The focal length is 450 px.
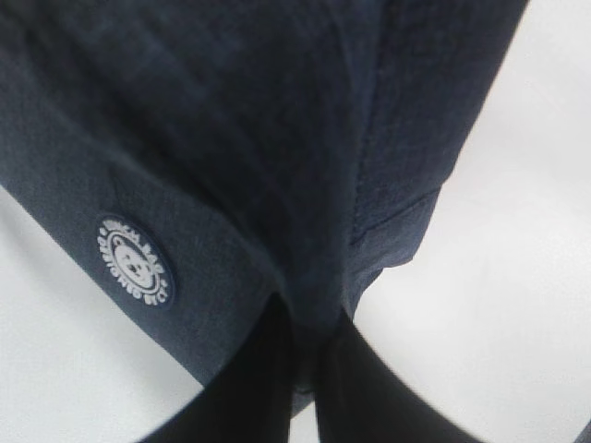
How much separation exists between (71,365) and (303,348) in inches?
7.62

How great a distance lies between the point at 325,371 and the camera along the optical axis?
0.276 ft

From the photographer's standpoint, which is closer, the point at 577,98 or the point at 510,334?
the point at 510,334

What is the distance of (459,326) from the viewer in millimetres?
283

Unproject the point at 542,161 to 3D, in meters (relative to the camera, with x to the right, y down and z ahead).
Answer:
(0.178, -0.033, 0.330)

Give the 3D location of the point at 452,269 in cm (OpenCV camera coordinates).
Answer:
(10.1, 4.0, 29.4)

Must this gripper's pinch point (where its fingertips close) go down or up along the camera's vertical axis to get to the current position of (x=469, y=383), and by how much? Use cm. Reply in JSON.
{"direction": "down", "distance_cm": 7.1}

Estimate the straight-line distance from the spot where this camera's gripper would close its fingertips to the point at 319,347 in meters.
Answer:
0.030

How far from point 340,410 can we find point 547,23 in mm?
401

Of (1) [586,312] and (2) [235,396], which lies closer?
(2) [235,396]

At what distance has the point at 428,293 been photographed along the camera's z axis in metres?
0.286

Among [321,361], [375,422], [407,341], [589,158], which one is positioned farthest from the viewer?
[589,158]

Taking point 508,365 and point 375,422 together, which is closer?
point 375,422

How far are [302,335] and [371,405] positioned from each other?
0.027 meters

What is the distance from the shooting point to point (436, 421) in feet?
0.218

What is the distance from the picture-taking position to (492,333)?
0.285 m

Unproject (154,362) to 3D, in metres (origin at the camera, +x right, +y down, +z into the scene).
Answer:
(-0.076, 0.085, 0.248)

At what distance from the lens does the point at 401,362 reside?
0.271m

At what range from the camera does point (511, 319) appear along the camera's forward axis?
290 millimetres

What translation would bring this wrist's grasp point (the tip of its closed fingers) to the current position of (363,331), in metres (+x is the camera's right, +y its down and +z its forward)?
(0.038, 0.040, 0.152)

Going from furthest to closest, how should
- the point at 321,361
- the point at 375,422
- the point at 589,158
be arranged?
the point at 589,158
the point at 321,361
the point at 375,422

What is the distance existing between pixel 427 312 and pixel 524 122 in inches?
6.48

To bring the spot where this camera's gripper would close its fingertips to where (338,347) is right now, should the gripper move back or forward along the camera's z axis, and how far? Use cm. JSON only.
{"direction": "back", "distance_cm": 3.1}

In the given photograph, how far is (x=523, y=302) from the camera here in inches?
11.62

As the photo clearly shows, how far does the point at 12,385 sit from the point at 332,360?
0.727ft

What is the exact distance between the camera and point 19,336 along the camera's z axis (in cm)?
24.1

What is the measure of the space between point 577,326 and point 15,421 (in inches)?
13.06
